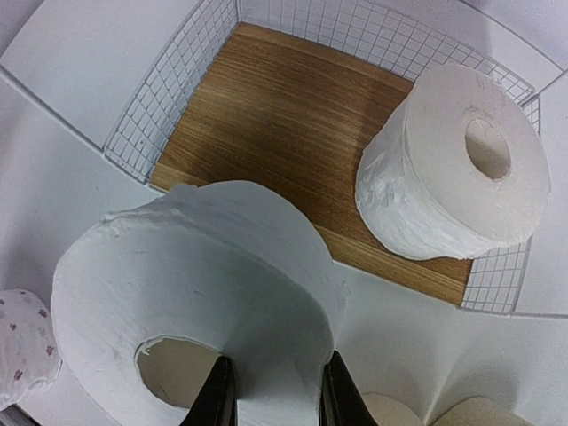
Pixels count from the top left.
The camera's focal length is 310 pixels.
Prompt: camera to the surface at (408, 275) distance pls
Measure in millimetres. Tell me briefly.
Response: Around 231 mm.

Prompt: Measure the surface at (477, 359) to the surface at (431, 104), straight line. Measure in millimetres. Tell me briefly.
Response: That's roughly 243 mm.

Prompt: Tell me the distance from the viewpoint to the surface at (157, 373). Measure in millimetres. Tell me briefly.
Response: It's about 90 mm away.

